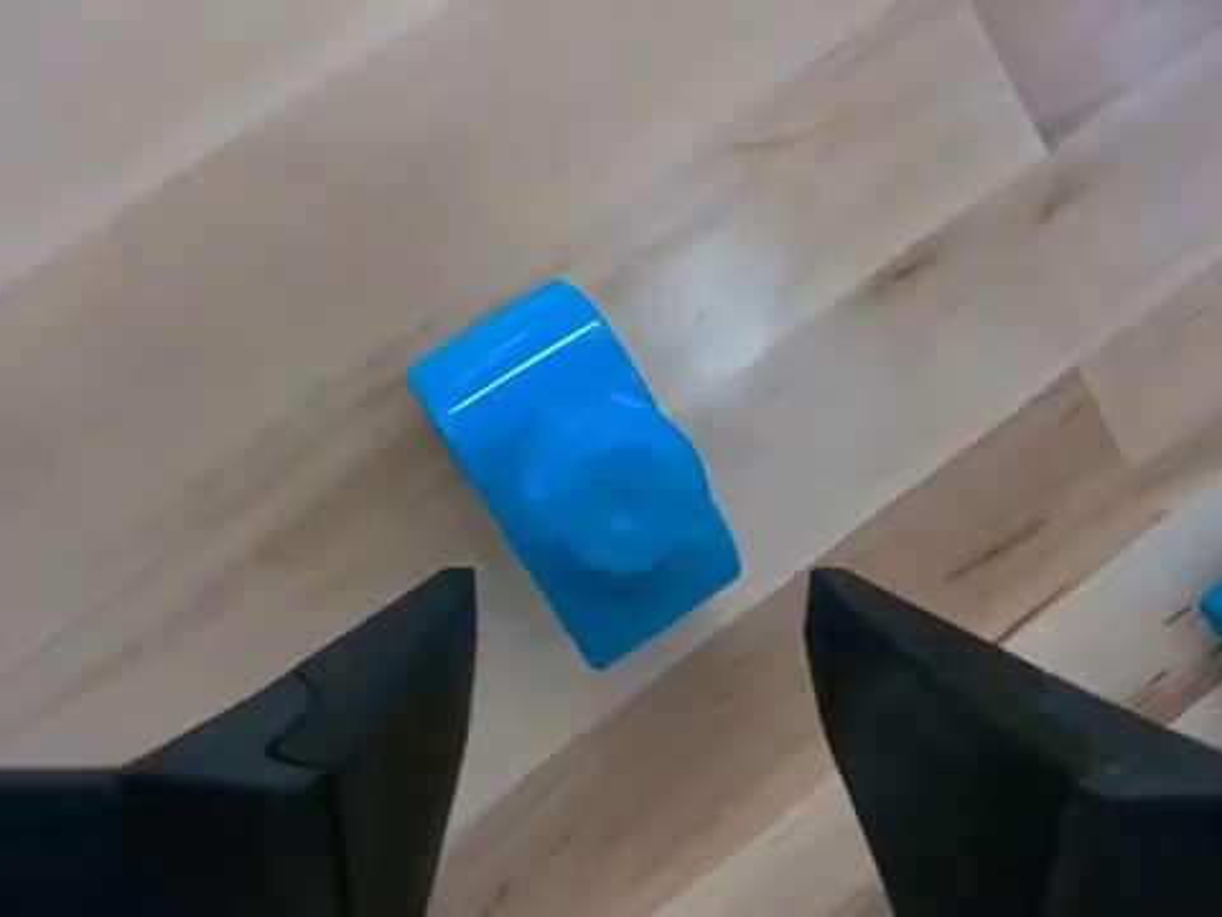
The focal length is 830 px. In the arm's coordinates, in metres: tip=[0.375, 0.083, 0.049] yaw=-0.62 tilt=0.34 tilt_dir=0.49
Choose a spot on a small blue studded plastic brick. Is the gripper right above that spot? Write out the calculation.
Small blue studded plastic brick: at (576, 472)
Spot straight below the gripper: (623, 584)
Error right in the image ≈ -0.007 m
Error up in the image ≈ 0.017 m
Image right, in the arm's axes = (cos(yaw), sin(yaw)) = (cos(-0.62), sin(-0.62)) = (0.814, -0.581)
Image up, in the arm's axes = (-sin(yaw), cos(yaw)) = (0.581, 0.814)
Move = error right × image right + error up × image up = -0.007 × (0.814, -0.581) + 0.017 × (0.581, 0.814) = (0.004, 0.018) m
Goal = tip + move = (0.375, 0.083) + (0.004, 0.018) = (0.379, 0.101) m
Length of the move = √(0.004² + 0.018²) = 0.018 m
Lined up (within 0.02 m)? 0.018 < 0.02, so yes
